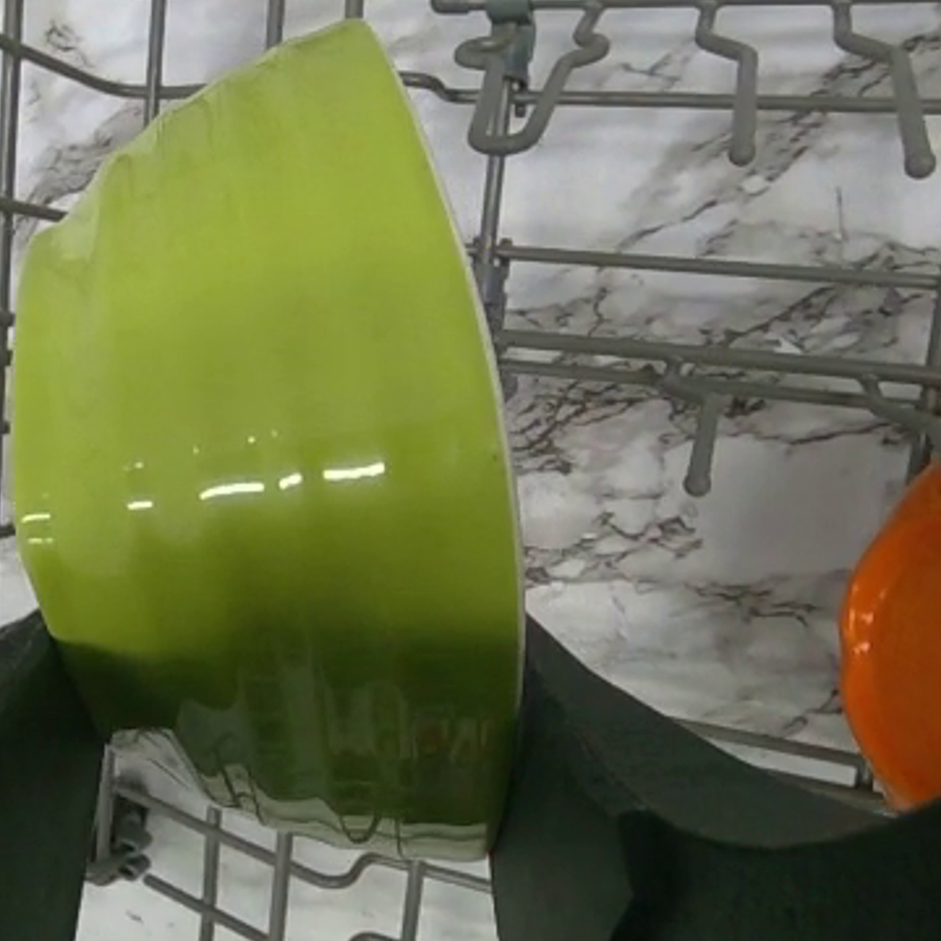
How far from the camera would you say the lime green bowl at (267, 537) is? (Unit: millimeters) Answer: 99 mm
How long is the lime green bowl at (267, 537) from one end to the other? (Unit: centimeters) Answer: 8.9 cm
